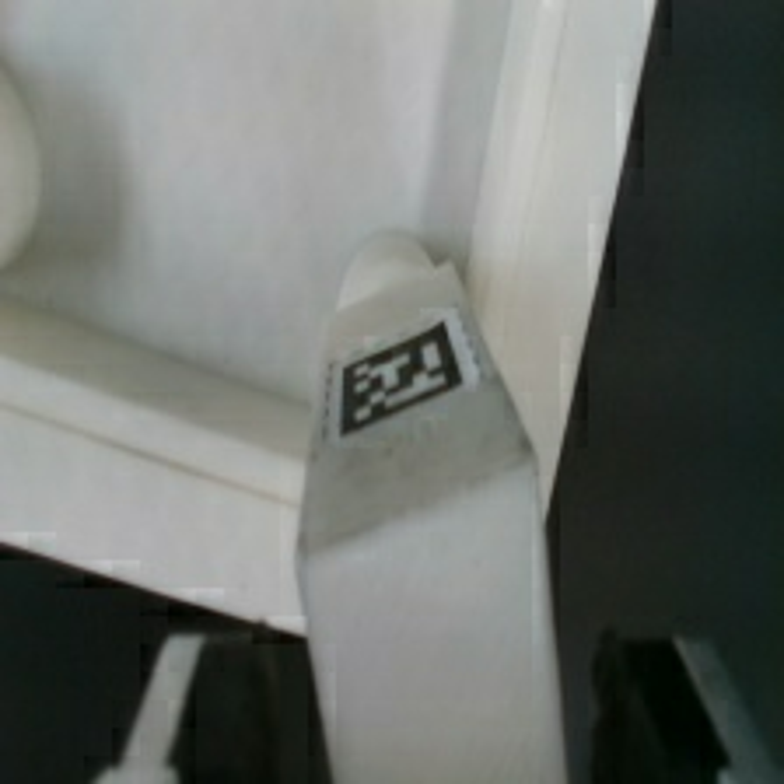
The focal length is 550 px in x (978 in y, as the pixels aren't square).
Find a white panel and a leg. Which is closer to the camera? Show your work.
White panel: at (211, 211), depth ≈ 15.3 cm
Leg: at (414, 491), depth ≈ 7.0 cm
Depths: 7.0 < 15.3
Closer: leg
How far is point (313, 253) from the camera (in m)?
0.157
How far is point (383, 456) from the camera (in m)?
0.078
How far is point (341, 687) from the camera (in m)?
0.070
